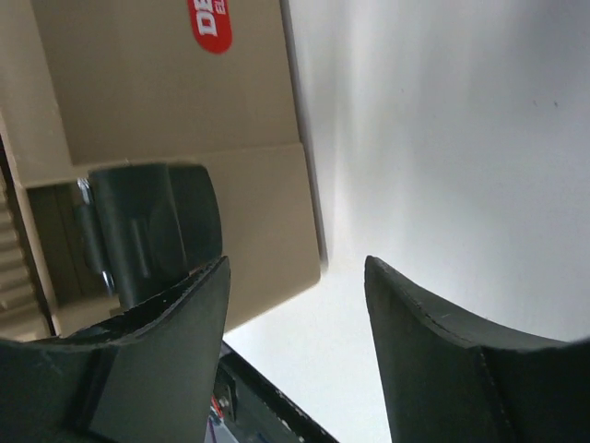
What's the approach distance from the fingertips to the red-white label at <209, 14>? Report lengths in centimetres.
13.7
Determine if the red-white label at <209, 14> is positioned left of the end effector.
yes
